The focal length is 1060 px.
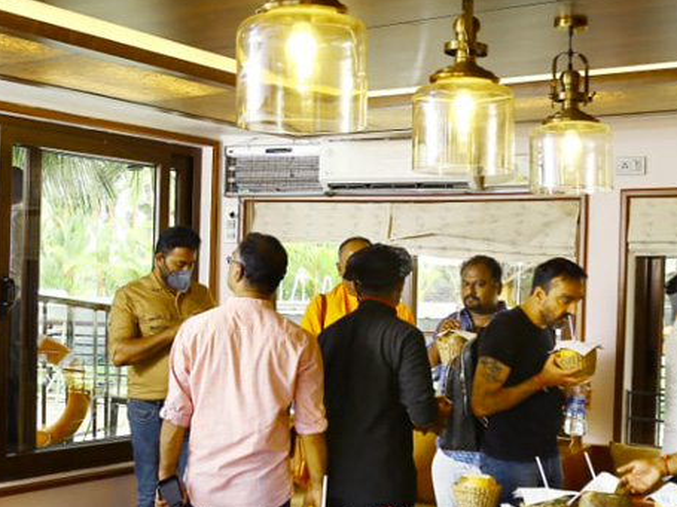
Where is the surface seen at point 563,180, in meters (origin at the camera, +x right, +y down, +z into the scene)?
(0.66, -0.21, 3.20)

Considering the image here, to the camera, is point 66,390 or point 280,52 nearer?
point 280,52

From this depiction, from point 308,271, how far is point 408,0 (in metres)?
3.40

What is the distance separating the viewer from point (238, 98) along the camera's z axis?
216 centimetres

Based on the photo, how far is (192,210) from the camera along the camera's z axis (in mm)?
6566

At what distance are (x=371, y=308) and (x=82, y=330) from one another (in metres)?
2.83

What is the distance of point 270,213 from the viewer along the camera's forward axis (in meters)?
6.47

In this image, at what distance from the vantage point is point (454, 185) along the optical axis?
5.92m

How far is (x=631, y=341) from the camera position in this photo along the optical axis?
5501 millimetres

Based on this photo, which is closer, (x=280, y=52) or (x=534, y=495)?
(x=280, y=52)

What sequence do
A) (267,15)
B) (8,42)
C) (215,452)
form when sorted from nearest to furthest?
(267,15), (215,452), (8,42)

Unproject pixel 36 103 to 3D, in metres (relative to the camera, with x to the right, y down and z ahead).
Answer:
(-1.54, -0.76, 5.34)

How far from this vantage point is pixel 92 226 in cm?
589

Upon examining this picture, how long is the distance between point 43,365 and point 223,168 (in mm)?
1710

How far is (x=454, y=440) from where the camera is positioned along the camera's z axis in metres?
4.07

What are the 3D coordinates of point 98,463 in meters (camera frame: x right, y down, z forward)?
(-1.33, 1.16, 5.74)

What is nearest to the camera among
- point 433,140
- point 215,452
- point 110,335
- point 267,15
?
point 267,15

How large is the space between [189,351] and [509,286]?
2.86 m

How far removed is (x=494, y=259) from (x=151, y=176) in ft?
6.97

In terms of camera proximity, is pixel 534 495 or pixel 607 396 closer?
pixel 534 495

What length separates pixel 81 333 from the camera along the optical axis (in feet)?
19.0

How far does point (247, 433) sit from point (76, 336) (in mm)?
2784

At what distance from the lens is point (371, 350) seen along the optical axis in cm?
338
